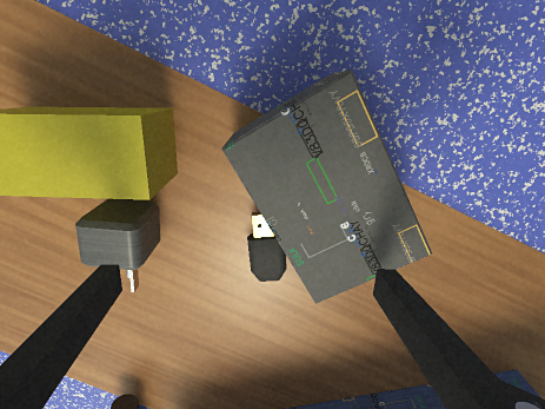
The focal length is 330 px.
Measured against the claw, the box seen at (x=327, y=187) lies right.
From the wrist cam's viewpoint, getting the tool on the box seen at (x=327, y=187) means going up.
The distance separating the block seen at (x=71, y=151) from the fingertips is 78 millimeters.
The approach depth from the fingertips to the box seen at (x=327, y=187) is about 11 millimeters.
